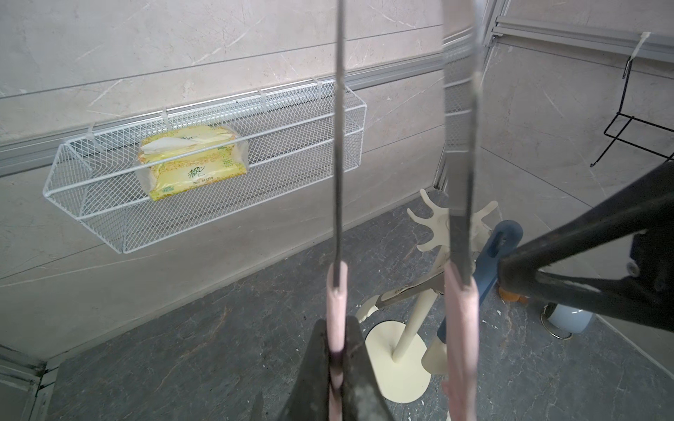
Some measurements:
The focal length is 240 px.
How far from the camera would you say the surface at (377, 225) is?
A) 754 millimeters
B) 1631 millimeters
A) 754 millimeters

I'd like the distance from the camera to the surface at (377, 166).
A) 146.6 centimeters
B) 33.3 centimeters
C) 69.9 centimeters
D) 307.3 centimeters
C) 69.9 centimeters

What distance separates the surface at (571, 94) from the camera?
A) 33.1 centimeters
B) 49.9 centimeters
B) 49.9 centimeters

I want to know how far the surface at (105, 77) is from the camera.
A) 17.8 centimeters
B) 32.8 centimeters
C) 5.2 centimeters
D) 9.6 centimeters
B) 32.8 centimeters

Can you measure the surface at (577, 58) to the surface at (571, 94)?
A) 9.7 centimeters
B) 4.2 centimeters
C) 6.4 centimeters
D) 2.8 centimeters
C) 6.4 centimeters

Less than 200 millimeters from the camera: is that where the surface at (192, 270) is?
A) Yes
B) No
B) No

